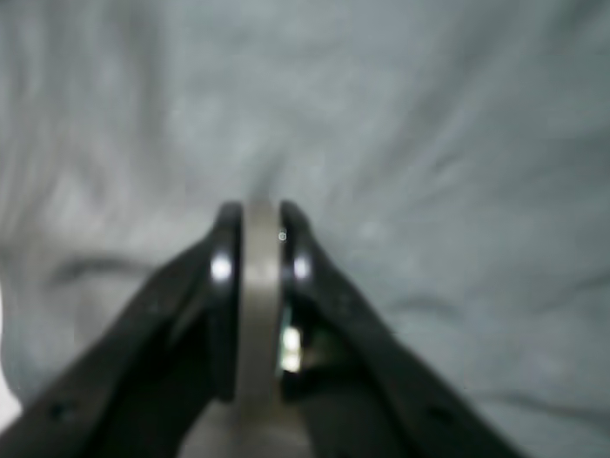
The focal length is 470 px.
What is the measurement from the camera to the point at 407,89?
137 millimetres

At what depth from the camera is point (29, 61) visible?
0.536ft

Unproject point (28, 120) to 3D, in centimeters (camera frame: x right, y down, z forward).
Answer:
(-10.2, -4.0, 16.7)

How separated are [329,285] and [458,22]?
3.34 inches

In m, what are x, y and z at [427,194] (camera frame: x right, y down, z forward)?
(0.035, -0.010, 0.145)

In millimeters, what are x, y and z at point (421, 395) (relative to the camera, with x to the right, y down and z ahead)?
(16, 23, 67)

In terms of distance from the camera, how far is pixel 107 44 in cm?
15.5

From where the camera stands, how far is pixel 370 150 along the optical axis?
0.142 m

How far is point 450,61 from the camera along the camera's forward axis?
0.442 ft

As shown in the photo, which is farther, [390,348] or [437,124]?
[437,124]

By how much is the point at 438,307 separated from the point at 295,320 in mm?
70

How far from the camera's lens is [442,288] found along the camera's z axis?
14.8cm

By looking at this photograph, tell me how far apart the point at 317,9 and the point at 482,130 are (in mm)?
57

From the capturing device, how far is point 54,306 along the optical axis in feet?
0.581

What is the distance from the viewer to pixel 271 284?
0.091 m

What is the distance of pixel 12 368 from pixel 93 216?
8.6 cm

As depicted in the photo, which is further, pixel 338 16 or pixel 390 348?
pixel 338 16

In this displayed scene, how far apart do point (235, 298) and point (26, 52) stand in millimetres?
136

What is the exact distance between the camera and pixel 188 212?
0.515 ft

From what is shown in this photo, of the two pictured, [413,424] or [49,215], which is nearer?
[413,424]

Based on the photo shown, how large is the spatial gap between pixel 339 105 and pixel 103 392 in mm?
106
